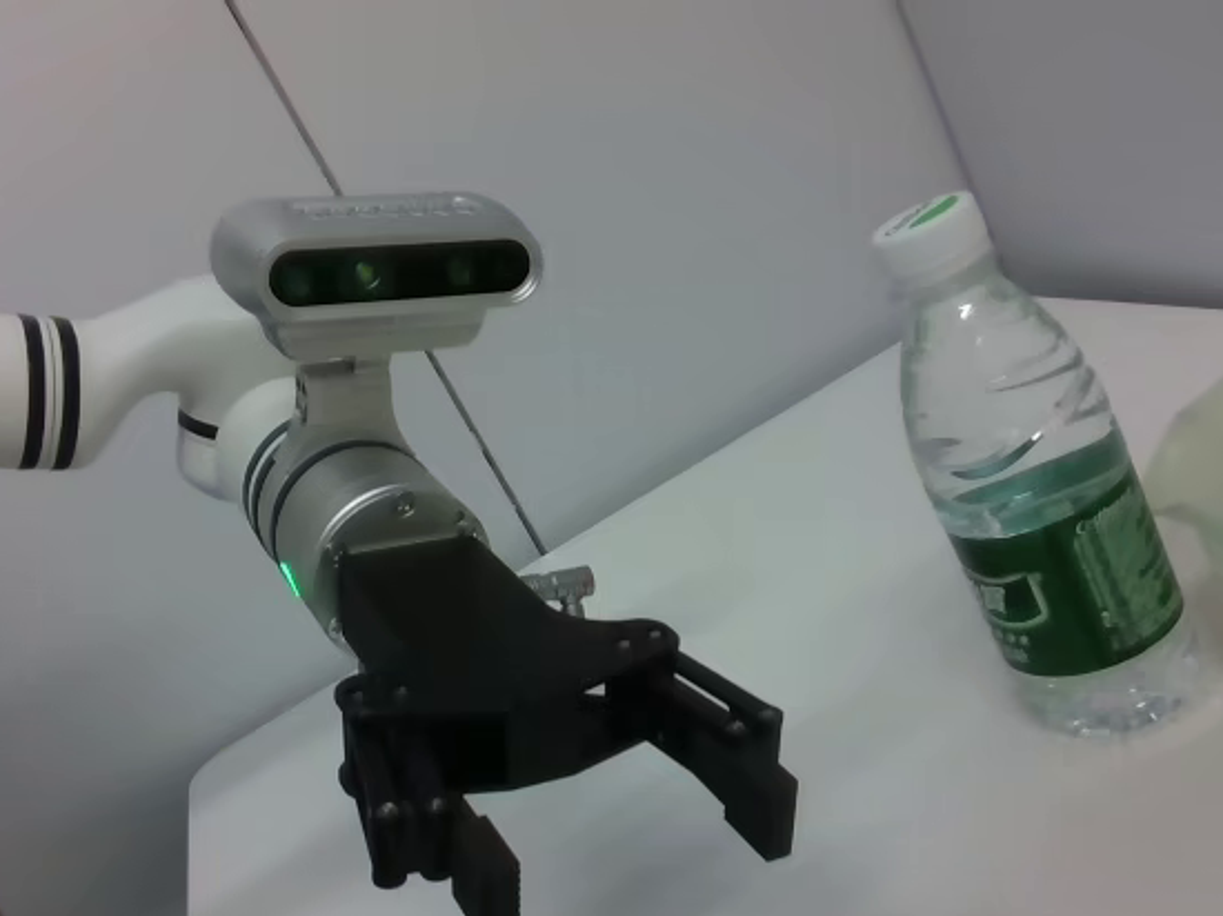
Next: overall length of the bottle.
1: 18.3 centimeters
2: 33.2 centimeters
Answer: 1
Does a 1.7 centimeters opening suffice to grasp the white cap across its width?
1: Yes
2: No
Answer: 2
